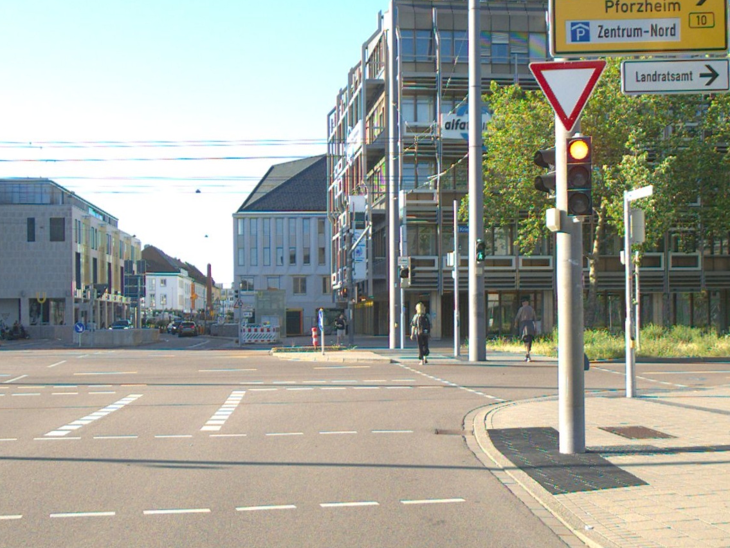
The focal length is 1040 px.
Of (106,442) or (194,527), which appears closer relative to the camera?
(194,527)

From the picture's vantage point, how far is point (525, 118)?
57.0m

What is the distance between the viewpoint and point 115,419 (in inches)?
580

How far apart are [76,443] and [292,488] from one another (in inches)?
159

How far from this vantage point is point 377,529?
24.2 ft

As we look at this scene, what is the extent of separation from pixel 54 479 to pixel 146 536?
2.59 meters

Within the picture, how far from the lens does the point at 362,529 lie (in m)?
7.37

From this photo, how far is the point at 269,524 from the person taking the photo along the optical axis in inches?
294

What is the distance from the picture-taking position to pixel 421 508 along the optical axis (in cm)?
813

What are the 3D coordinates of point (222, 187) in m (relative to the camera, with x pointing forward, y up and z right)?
(36.90, 2.92, -5.04)

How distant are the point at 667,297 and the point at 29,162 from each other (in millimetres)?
49277

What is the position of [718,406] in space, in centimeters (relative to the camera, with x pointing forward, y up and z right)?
(1595, -194, 543)

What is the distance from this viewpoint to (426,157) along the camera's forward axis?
67299mm

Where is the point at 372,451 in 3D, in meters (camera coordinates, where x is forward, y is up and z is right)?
(11.38, -1.87, 0.08)

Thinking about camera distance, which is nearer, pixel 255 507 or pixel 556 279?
pixel 255 507

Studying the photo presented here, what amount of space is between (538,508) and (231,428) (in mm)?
6132

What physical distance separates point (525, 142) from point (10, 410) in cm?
4539

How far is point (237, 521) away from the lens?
758cm

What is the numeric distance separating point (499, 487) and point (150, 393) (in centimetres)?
1174

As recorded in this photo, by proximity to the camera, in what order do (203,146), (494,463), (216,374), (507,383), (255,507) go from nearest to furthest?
(255,507), (494,463), (507,383), (216,374), (203,146)

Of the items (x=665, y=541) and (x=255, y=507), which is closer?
(x=665, y=541)

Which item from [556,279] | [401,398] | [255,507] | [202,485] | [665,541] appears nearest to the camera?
[665,541]

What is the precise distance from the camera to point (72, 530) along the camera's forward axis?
23.6ft
